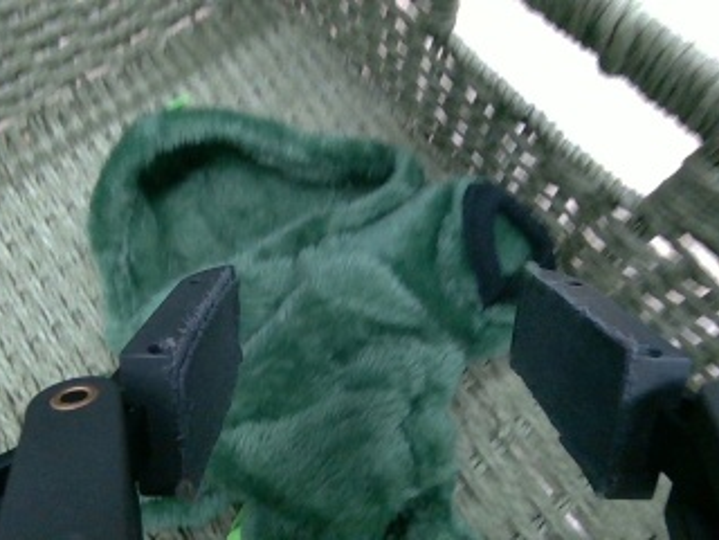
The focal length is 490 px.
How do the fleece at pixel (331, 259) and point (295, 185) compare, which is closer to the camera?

The fleece at pixel (331, 259)

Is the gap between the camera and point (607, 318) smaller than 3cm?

No

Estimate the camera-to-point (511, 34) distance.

25.7cm

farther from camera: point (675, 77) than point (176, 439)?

Yes

